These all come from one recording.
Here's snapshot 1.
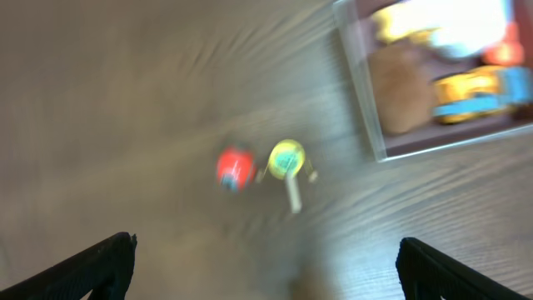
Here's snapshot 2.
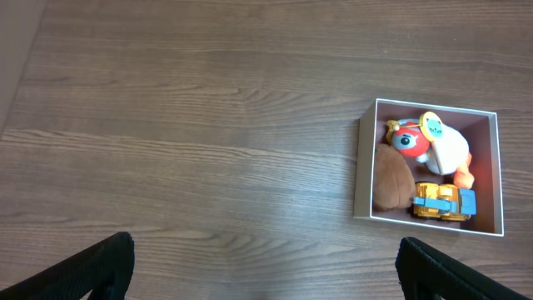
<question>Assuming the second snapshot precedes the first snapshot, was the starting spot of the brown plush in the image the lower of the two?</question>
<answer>Yes.</answer>
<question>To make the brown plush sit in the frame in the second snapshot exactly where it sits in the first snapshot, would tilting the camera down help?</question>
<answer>Yes.</answer>
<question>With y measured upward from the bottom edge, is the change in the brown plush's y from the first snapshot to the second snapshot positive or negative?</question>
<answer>Negative.</answer>
